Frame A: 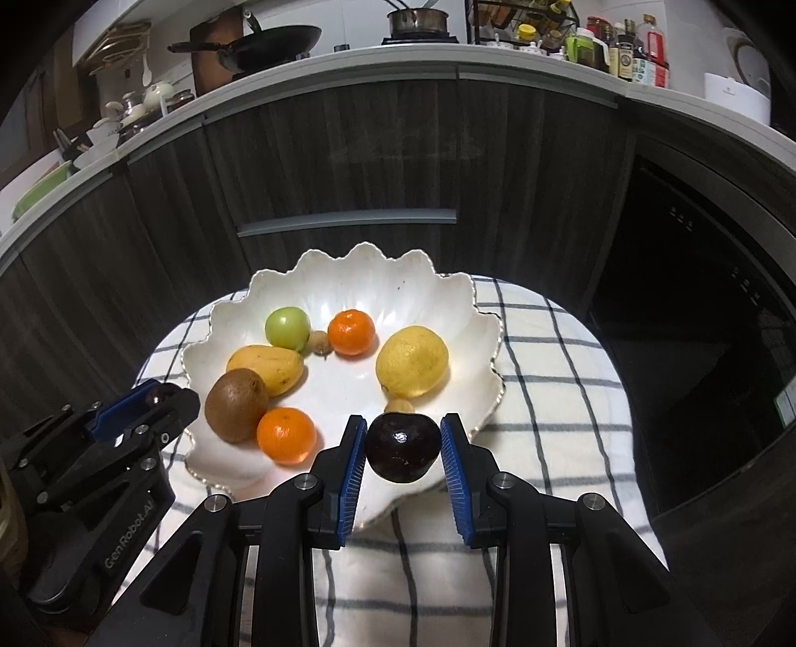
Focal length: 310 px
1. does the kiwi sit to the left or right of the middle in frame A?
left
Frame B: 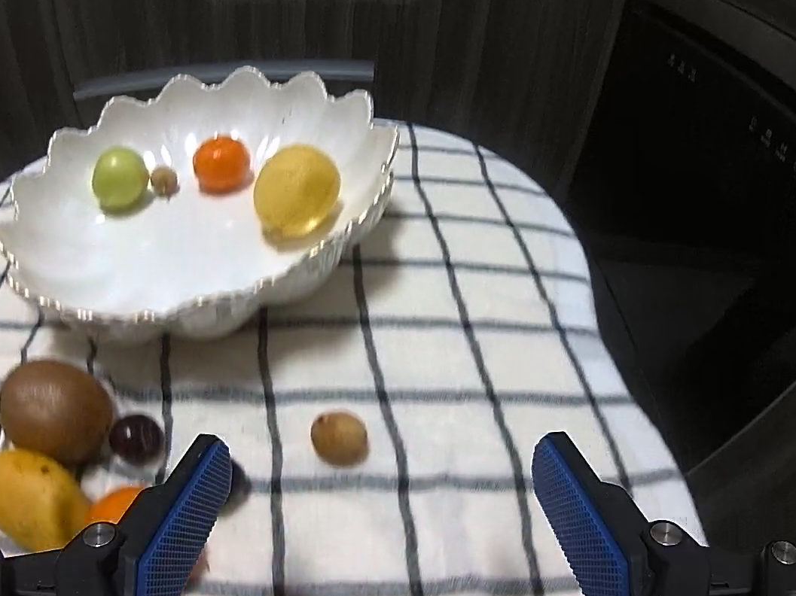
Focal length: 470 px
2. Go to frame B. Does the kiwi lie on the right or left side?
left
